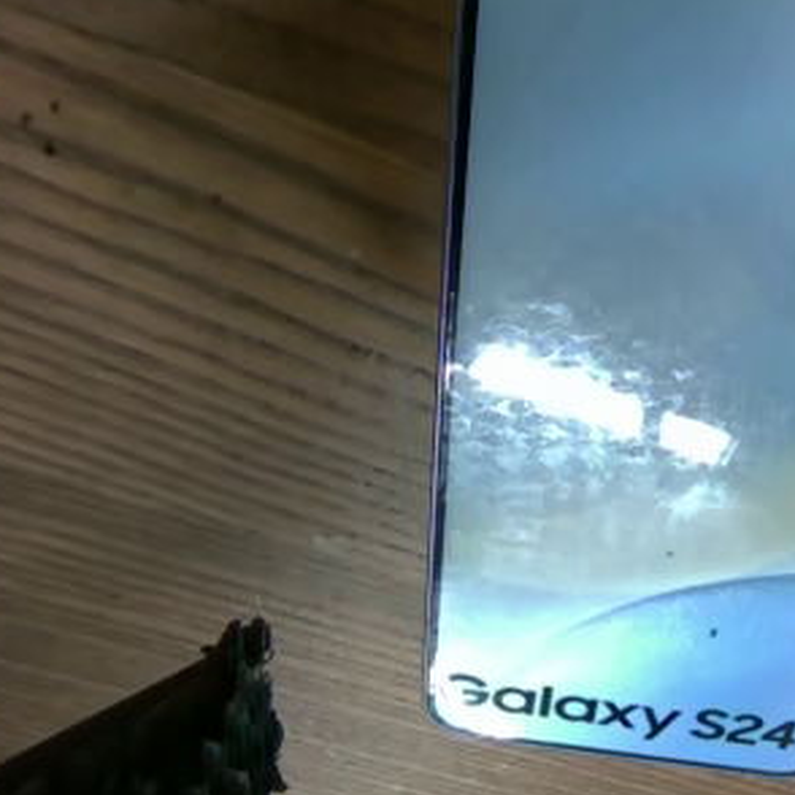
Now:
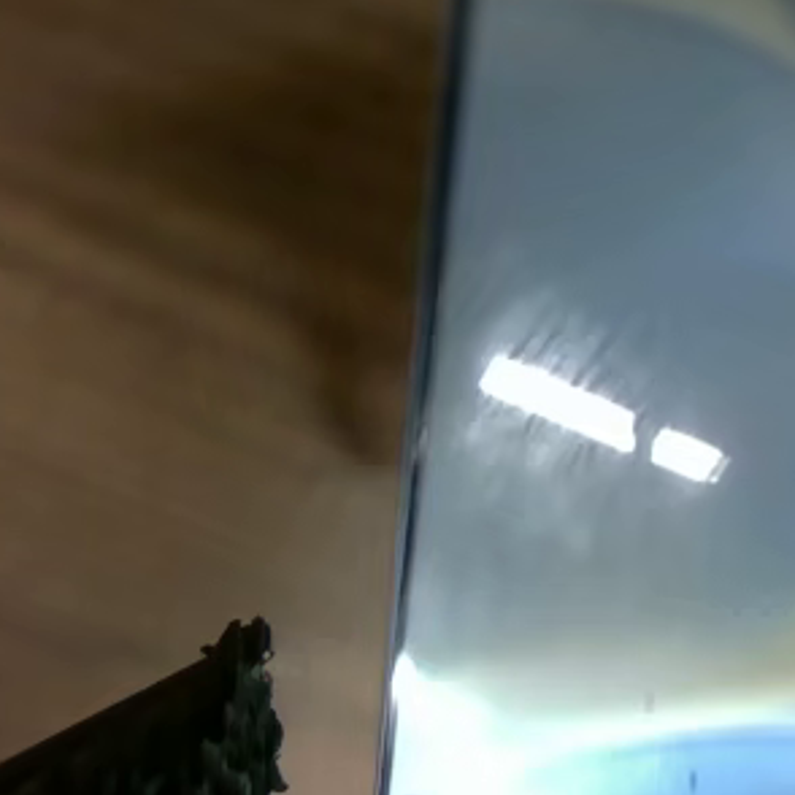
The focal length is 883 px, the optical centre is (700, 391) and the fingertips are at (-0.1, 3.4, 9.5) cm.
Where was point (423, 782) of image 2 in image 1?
[465, 659]
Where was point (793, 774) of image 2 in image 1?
out of view
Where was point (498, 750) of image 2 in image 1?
[532, 623]
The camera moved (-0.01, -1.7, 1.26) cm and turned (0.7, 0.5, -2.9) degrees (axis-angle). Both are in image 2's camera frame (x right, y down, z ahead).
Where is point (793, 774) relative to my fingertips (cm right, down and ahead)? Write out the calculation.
Match in image 1: out of view, so can't triangulate
Estimated depth: about 12.9 cm
Right of the camera = (x - centre x) * depth / focal length = (793 - 700) * 12.9 / 883 = 1.4 cm
Down from the camera = (y - centre y) * depth / focal length = (774 - 391) * 12.9 / 883 = 5.6 cm
From the fingertips = (right, down, depth) - fingertips = (1.4, 5.6, 12.9) - (-0.1, 3.4, 9.5) = (1.5, 2.2, 3.4) cm
Would closing now pinch that exact spot? no
